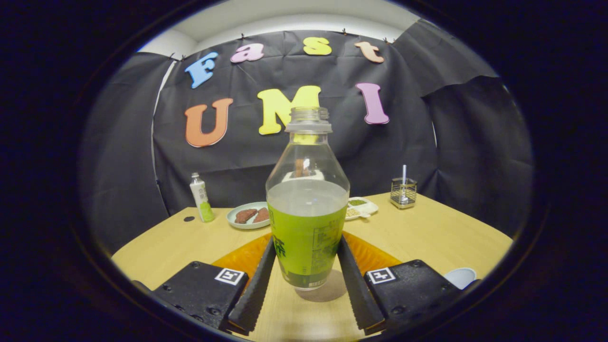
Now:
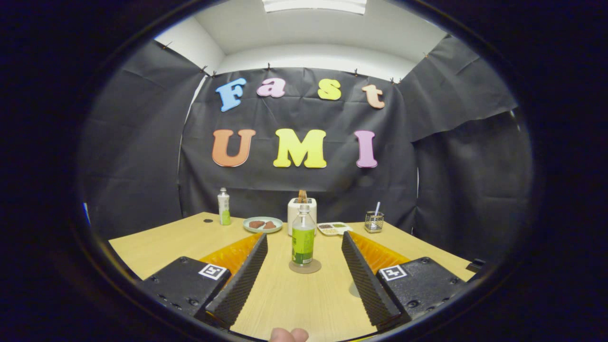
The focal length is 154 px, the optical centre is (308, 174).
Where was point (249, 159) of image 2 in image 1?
[228, 132]
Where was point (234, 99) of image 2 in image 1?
[205, 73]
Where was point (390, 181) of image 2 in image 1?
[406, 141]
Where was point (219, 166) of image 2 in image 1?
[195, 148]
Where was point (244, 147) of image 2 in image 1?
[221, 119]
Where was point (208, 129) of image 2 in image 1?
[179, 111]
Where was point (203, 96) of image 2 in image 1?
[171, 80]
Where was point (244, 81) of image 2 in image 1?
[215, 54]
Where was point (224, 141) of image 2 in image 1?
[197, 118]
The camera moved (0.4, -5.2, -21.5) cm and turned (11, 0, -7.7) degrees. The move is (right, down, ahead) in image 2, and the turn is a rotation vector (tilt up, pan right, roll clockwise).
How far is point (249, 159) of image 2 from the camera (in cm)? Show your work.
Match in image 1: (228, 132)
Lens distortion: too large to triangulate
Estimated depth ~ 91.0 cm
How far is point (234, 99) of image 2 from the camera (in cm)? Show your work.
Match in image 1: (205, 73)
Lens distortion: too large to triangulate
Estimated depth ~ 90.9 cm
